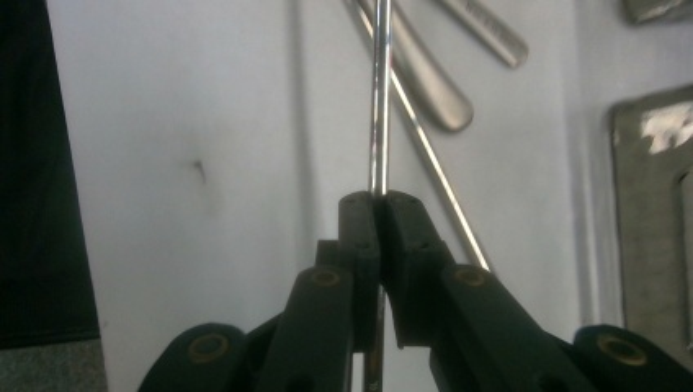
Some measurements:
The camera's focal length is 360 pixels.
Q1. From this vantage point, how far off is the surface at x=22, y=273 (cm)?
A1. Looks like 19.8 centimetres.

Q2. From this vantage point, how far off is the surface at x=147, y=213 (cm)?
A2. 14.1 centimetres or so.

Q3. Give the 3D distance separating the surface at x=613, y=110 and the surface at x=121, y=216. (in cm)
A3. It comes to 23.3 centimetres.

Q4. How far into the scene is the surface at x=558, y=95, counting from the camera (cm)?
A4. Looks like 17.2 centimetres.

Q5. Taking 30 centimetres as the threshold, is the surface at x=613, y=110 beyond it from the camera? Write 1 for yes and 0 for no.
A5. 0

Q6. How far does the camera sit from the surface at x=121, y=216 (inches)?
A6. About 5.5 inches.

